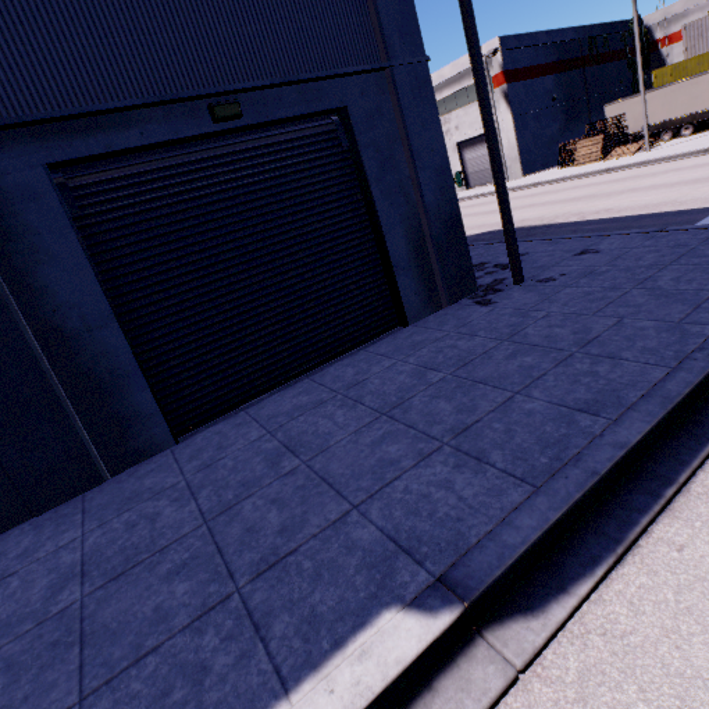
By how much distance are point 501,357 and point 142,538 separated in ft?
17.0

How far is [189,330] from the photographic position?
7.58 metres

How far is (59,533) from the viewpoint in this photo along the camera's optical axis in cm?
589

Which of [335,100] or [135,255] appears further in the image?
[335,100]

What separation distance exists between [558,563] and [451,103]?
44933 mm

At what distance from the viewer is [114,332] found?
673 cm

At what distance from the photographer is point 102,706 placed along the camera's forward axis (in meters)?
3.45

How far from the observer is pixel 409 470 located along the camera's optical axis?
483 centimetres

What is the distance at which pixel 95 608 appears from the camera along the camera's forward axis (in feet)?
14.5

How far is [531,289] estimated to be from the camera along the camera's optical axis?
905 cm

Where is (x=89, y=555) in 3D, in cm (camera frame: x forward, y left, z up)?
(523, 295, -222)

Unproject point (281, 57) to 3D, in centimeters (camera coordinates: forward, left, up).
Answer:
(725, 122, 503)

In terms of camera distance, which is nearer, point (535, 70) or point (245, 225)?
point (245, 225)

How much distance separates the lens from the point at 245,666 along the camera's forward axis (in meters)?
3.36

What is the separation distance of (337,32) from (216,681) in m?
9.20

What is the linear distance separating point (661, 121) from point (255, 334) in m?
35.6

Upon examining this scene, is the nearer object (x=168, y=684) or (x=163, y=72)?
(x=168, y=684)

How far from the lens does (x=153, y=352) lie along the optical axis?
24.1ft

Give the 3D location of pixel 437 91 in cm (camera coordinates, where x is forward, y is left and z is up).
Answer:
(4049, -789, 2511)

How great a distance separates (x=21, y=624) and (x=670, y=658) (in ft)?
17.9

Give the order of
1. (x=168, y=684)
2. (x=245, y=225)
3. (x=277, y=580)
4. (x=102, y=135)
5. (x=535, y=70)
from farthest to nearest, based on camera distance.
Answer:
(x=535, y=70), (x=245, y=225), (x=102, y=135), (x=277, y=580), (x=168, y=684)

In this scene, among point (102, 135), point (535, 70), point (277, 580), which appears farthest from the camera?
point (535, 70)

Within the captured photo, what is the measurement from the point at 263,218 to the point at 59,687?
6.57m
